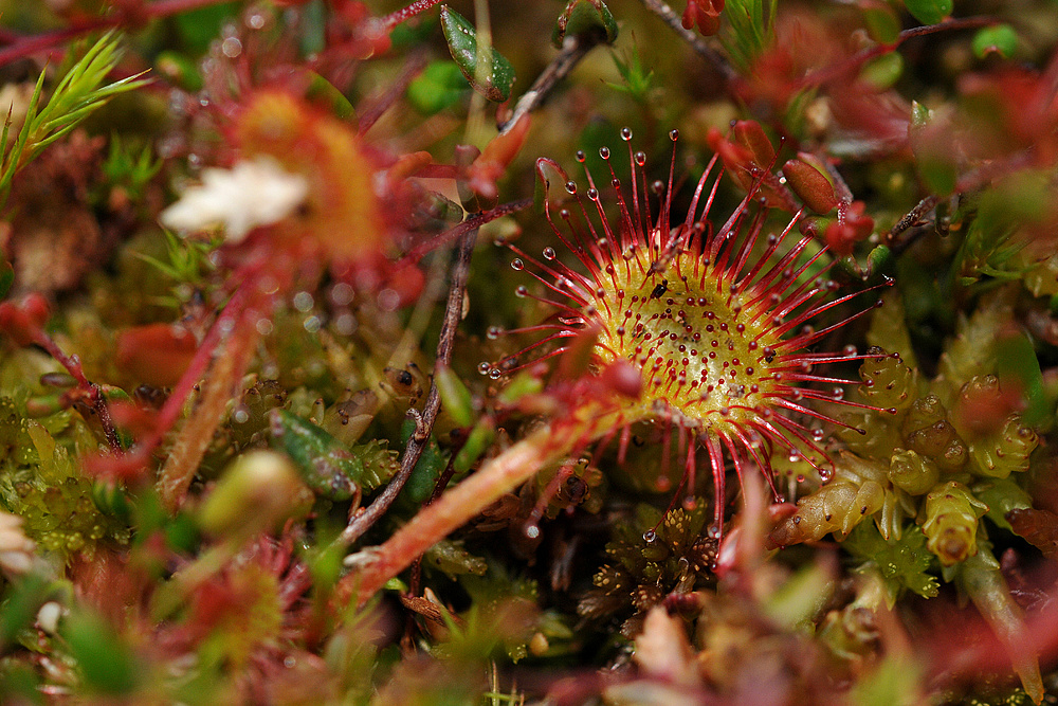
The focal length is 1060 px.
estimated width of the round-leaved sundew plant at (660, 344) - 2.0 centimeters
